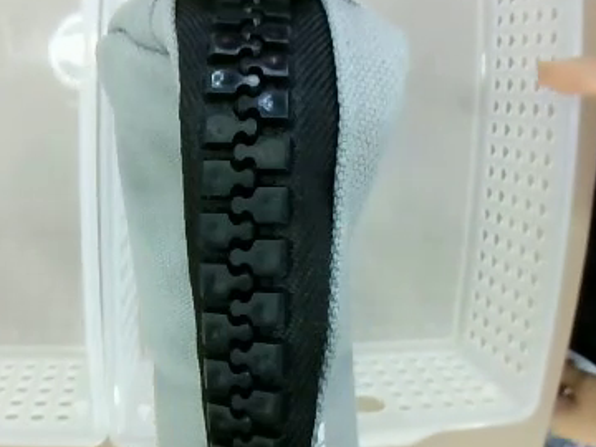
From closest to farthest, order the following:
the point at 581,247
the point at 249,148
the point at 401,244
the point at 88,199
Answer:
the point at 249,148 < the point at 88,199 < the point at 401,244 < the point at 581,247

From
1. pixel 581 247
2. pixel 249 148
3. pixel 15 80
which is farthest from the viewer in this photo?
pixel 581 247

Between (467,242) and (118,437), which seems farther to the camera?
(467,242)

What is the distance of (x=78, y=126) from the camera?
0.932 ft

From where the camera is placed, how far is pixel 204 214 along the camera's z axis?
0.276 feet

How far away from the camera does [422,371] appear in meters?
0.322

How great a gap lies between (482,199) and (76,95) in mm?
223

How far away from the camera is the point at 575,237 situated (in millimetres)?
361

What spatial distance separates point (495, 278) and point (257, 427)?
0.836ft

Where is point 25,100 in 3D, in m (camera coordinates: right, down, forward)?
(-0.135, -0.063, 0.276)

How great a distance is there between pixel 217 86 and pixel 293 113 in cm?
1.2

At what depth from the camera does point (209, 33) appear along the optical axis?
0.282 feet

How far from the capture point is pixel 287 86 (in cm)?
8.6

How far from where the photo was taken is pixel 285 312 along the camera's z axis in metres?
0.087

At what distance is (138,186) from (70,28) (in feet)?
0.670

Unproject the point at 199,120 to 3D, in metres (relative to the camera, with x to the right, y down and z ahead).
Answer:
(-0.014, -0.015, 0.084)

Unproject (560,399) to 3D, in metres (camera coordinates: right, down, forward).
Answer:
(0.230, 0.150, 0.475)

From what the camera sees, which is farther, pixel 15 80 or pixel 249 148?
pixel 15 80

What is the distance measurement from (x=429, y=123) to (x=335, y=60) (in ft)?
0.790

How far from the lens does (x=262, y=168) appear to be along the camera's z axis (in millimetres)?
84

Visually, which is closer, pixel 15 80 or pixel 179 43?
pixel 179 43

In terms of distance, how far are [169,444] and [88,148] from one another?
0.466ft

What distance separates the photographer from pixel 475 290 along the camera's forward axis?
1.095 ft
